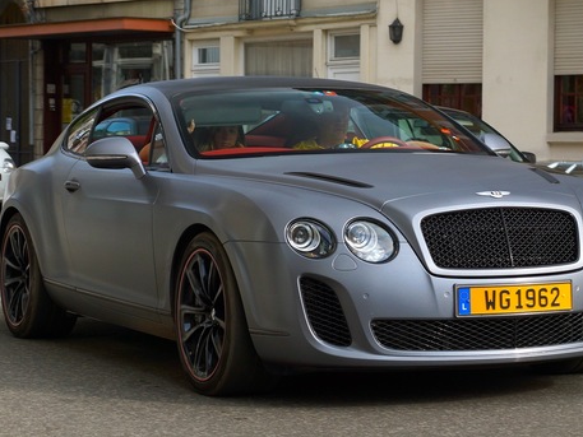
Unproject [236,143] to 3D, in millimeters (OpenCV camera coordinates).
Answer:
(-255, -349, 8330)

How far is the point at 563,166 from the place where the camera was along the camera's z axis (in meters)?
21.8

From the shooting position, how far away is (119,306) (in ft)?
28.2

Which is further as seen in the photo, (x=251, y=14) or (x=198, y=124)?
(x=251, y=14)

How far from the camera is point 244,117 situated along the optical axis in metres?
8.46

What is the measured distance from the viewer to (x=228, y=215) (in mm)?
7438

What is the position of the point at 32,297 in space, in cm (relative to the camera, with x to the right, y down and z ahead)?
(-139, 43, 969)

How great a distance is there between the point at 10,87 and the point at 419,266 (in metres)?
37.2

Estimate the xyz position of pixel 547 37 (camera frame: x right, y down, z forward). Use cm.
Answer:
(391, -276, 2725)

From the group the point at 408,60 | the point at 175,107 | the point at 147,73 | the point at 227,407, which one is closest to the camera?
the point at 227,407

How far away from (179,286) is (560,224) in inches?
65.9

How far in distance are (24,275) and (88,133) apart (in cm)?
89

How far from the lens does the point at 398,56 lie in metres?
30.1

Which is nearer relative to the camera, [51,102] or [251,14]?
[251,14]

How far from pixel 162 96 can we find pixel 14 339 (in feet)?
6.15

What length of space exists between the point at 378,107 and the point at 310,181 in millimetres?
1439

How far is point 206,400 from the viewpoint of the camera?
7489mm

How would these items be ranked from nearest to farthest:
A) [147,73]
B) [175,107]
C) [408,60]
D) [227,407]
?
1. [227,407]
2. [175,107]
3. [408,60]
4. [147,73]

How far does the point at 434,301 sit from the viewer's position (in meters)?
7.09

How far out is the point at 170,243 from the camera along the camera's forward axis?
7.94m

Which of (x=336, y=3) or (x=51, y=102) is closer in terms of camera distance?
(x=336, y=3)

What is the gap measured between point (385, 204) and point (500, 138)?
384 centimetres

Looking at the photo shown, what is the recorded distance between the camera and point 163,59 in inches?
1448
